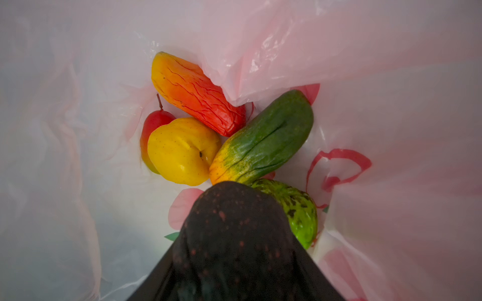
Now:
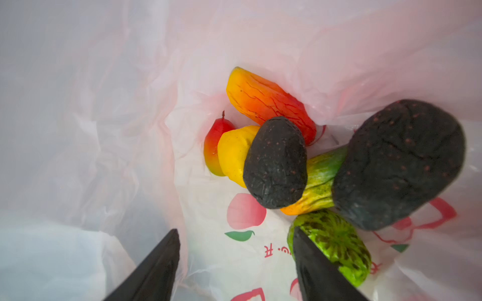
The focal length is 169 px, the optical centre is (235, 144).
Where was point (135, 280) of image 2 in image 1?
on the gripper
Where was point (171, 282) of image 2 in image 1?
on the gripper
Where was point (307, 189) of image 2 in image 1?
[228, 168]
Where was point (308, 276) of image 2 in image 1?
on the gripper
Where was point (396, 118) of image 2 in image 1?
moved
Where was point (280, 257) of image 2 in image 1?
hidden
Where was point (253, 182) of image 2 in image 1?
moved
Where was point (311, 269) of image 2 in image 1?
on the gripper
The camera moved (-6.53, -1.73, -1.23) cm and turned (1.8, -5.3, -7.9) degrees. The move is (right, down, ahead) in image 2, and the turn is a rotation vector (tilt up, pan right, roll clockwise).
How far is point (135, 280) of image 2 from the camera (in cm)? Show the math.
Match in image 1: it moves with the camera, so can't triangulate
Depth by eye ≈ 6.6 cm
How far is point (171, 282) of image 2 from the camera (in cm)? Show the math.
Match in image 1: it moves with the camera, so can't triangulate
Depth by eye ≈ 8.6 cm
